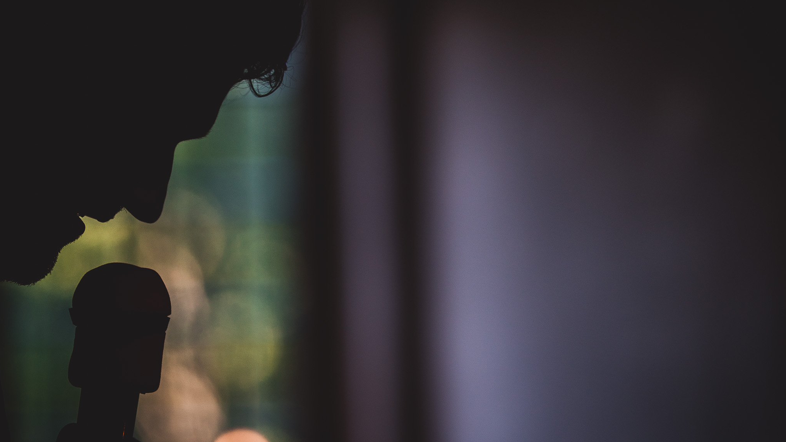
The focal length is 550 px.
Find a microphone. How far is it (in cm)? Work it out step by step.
Location: (117, 344)
Edge pixels: (105, 441), (128, 264)
Size in the image = √((128 − 105)² + (441 − 264)²) = 178 px
True size ≈ 10.0 cm
Distance from the camera = focal length × true size ÷ size in the image = 550 × 10.0 ÷ 178 = 30.9 cm
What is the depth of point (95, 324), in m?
0.311
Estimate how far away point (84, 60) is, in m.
0.307
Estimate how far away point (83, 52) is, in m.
0.306
